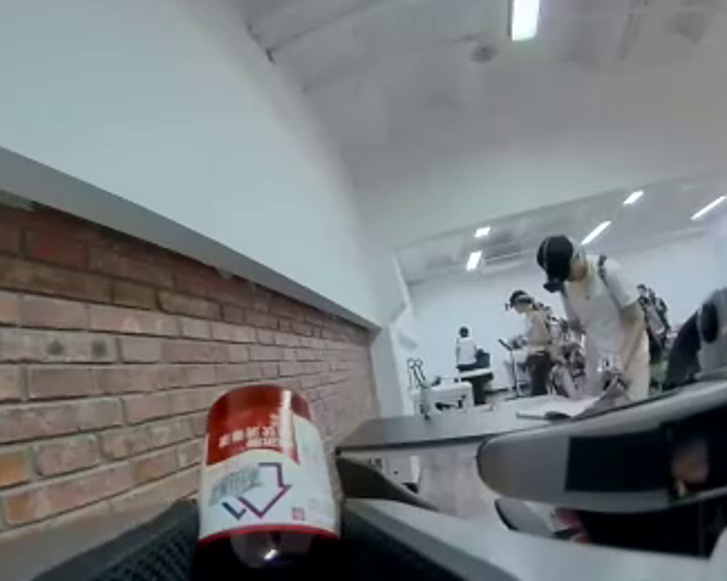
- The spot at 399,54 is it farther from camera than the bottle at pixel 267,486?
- Yes
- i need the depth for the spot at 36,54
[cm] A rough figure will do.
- Roughly 32 centimeters.
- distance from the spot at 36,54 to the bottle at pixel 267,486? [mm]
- ~672 millimeters
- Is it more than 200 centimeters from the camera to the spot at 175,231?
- No
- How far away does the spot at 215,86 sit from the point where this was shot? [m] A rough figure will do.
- It's 0.93 meters away.
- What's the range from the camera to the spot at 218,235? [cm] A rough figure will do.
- Approximately 73 centimeters.
